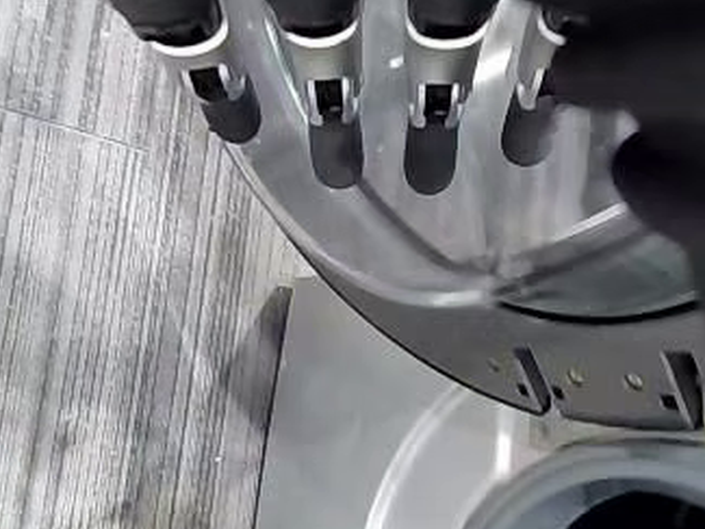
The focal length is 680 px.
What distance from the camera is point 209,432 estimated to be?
699mm

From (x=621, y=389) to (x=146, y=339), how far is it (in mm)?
474

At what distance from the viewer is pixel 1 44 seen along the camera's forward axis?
1.990ft

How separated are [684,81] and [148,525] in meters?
0.69

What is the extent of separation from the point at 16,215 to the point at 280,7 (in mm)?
563

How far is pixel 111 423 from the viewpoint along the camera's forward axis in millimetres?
644

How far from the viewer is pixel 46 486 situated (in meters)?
0.61

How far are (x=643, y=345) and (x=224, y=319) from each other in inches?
19.22

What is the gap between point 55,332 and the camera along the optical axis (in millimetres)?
621

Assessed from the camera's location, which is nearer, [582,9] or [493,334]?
[582,9]

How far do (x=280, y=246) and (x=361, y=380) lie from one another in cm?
23.7

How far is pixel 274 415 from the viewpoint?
2.291 feet

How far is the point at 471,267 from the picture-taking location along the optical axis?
1.044 ft

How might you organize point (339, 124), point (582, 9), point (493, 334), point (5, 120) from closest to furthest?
point (582, 9)
point (339, 124)
point (493, 334)
point (5, 120)

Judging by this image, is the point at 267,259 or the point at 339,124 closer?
the point at 339,124

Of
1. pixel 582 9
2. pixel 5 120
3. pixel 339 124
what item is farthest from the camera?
pixel 5 120

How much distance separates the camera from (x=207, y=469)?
695 mm

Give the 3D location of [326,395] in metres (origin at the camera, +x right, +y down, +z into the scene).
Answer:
(-0.024, 0.121, 0.624)

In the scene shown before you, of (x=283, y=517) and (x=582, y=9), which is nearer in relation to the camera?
(x=582, y=9)

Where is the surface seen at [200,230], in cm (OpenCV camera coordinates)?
(-15.4, -3.4, 70.3)

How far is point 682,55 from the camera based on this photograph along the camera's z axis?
0.06 m

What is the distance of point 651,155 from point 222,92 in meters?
0.10

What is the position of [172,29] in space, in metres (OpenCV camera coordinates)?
(-0.031, -0.040, 0.120)
